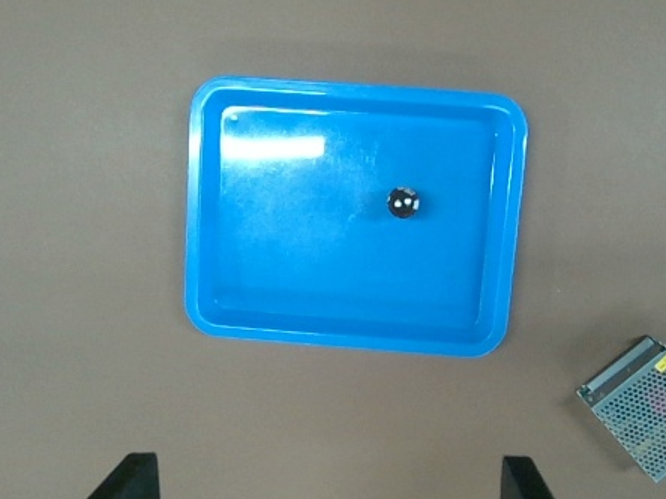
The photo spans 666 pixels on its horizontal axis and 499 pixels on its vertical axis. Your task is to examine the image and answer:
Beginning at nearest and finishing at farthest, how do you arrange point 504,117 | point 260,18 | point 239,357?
point 504,117, point 260,18, point 239,357

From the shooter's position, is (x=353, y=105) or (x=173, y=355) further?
(x=173, y=355)

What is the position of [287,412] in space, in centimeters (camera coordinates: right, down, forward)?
(-5.0, 18.1, 64.1)

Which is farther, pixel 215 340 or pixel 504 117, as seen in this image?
pixel 215 340

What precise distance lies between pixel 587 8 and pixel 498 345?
0.355 metres

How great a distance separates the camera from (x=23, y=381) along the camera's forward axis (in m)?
0.665

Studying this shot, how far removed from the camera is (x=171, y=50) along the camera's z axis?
612 millimetres

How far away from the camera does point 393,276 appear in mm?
614

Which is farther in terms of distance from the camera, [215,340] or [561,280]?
[215,340]

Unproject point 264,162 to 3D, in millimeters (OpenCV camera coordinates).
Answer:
(-70, -90, 614)

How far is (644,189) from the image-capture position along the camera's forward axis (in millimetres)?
583

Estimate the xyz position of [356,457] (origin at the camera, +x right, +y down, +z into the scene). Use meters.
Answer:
(0.026, 0.233, 0.640)

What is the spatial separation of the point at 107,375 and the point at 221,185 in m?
0.250

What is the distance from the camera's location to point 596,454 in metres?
0.616

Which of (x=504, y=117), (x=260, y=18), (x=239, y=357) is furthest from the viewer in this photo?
(x=239, y=357)

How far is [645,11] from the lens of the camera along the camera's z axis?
22.26 inches

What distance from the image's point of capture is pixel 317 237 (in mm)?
617

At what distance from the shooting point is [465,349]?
0.587m

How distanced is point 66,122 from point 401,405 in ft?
1.533

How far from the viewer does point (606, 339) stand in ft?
1.977

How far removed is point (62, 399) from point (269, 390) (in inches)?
9.27

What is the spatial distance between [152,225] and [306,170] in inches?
6.95

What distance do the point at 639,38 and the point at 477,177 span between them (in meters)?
0.211
